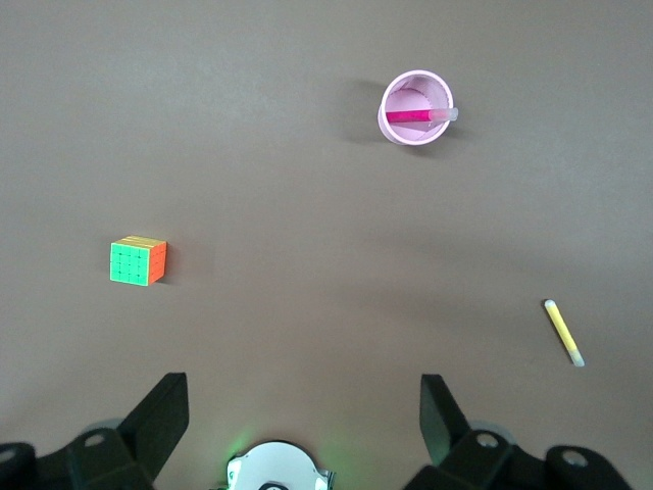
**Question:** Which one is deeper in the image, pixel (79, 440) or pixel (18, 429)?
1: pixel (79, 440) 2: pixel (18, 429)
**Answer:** 2

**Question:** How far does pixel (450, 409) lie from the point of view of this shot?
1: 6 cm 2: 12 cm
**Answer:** 2

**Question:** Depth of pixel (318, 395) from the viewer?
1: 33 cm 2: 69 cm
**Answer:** 2

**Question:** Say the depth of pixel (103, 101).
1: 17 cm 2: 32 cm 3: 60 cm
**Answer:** 3

